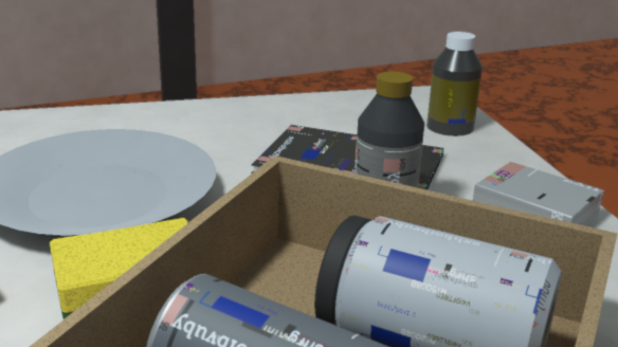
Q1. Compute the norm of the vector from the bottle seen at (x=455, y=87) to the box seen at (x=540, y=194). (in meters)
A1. 0.20

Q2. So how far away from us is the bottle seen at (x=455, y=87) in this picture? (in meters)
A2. 0.83

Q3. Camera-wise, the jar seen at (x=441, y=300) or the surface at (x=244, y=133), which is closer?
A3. jar seen at (x=441, y=300)

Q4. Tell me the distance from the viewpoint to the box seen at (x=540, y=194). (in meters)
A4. 0.67

